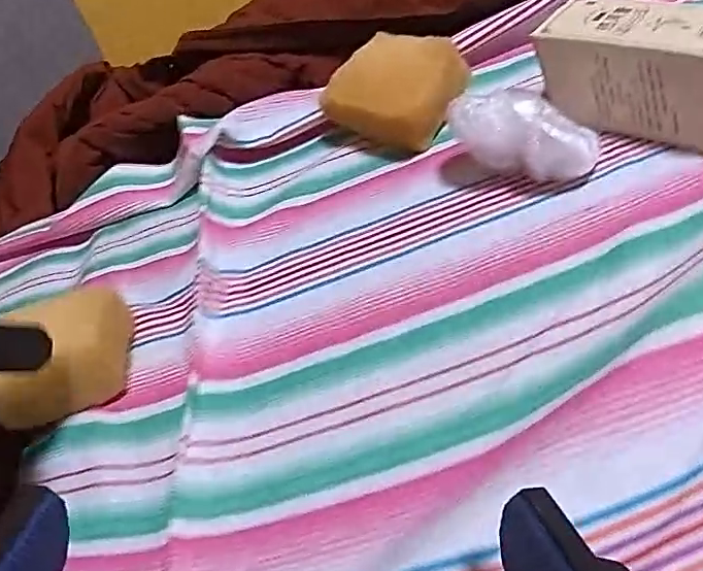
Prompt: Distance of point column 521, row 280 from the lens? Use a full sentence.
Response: The distance between the lens and point column 521, row 280 is 23.2cm.

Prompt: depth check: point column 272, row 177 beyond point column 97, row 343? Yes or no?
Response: yes

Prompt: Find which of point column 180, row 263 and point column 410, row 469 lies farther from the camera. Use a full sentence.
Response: Comparing point column 180, row 263 with point column 410, row 469, the object at greater depth is point column 180, row 263.

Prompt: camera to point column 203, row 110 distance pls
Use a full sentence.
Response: The distance between the camera and point column 203, row 110 comes out to 51.9cm.

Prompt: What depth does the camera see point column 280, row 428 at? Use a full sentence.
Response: Point column 280, row 428 has a depth from the camera of 21.5cm.

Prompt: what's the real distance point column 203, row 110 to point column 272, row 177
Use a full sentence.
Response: From point column 203, row 110 to point column 272, row 177 it is 20.3cm.

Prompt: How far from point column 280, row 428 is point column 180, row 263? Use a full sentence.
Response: Point column 180, row 263 and point column 280, row 428 sit about 14.1cm from each other.

